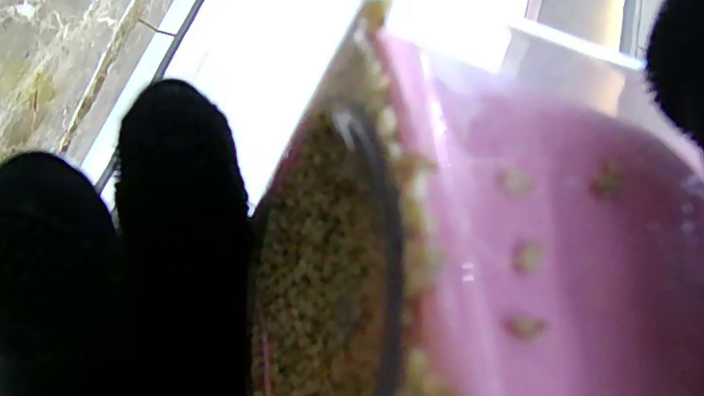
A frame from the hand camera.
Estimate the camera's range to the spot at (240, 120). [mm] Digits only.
517
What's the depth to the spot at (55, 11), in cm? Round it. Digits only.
33
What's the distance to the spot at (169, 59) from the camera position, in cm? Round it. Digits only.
53
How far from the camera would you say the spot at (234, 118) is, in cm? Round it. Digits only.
52
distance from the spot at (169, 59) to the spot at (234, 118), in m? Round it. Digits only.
0.09
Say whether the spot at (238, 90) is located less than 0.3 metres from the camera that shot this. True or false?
False.
